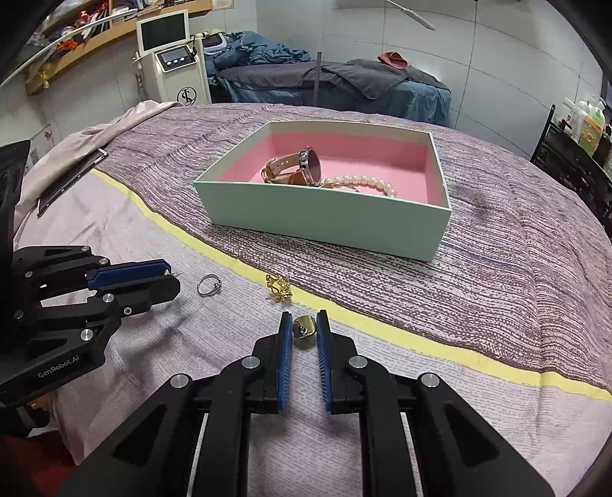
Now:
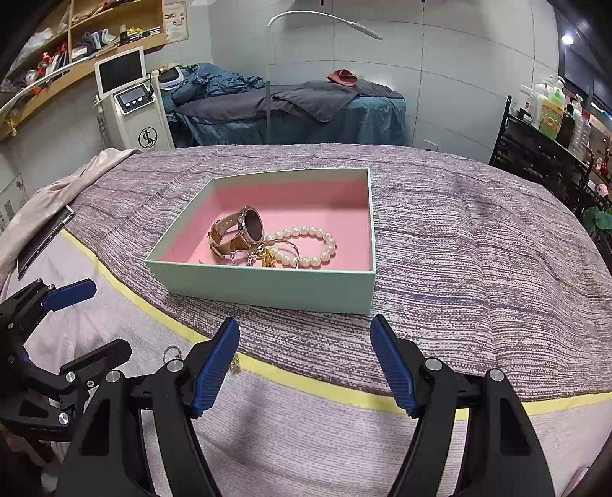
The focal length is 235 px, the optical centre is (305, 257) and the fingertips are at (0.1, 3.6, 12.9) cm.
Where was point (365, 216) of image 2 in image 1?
[422, 178]
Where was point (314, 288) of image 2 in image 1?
[383, 221]
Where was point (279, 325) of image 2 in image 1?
[339, 261]
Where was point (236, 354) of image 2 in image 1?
[289, 286]
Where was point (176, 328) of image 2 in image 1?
[217, 257]
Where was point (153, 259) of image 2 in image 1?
[203, 180]
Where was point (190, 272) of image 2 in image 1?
[247, 191]
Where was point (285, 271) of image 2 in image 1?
[356, 196]
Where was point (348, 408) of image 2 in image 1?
[411, 354]
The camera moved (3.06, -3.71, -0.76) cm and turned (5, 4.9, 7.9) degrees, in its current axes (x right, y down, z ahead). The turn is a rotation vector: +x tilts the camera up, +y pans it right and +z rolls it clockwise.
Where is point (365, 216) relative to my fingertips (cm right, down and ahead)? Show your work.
Match in image 1: (422, 178)
Lens distortion: too large to triangulate
Depth ~ 24.8 cm
Right of the camera ~ 6.5 cm
Down from the camera ~ -4.5 cm
From the fingertips = (right, down, depth) - fingertips = (6.5, -4.5, 24.8) - (0.1, 3.6, 12.9) = (6.4, -8.1, 11.9) cm
If I closed now, would that point be between the fingertips? no
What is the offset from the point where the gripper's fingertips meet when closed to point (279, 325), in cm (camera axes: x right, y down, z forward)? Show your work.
Match in image 1: (339, 261)
Lens distortion: small
With the camera's turn undone = (339, 261) rotated by (-5, -4.9, -7.9) degrees = (320, 278)
Shift in y = 278 - 325 = -47 px
Pixels from centre = 278 - 257 = 21 px
Depth = (focal length * move down - pixels from centre * move ahead) / shift = (235 * (-3.71) - 21 * (-0.76)) / (-47) = (-871.85 - (-15.96)) / (-47) = -855.89 / (-47) = 18.2 cm
Right of the camera ~ -2.1 cm
Down from the camera ~ 5.5 cm
From the fingertips = (right, down, depth) - fingertips = (-2.1, 5.5, 18.2) - (0.1, 3.6, 12.9) = (-2.2, 1.9, 5.3) cm
If I closed now, would that point be between the fingertips? no
